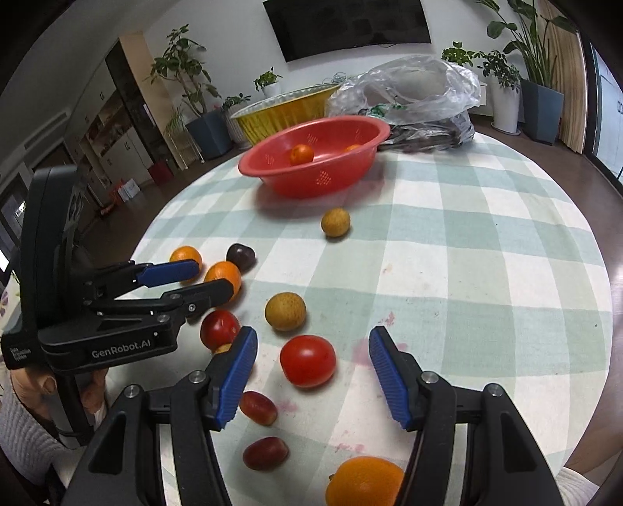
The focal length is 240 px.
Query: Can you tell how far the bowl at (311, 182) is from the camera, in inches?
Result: approximately 9.4 inches
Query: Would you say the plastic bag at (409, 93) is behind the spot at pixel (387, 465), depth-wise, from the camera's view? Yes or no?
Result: yes
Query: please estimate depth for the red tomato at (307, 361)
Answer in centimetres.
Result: approximately 12.3 centimetres
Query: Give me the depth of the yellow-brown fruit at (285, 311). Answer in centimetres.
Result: approximately 15.4 centimetres
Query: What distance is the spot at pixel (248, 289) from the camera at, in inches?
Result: approximately 8.2 inches
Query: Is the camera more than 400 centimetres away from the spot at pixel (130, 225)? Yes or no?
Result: no
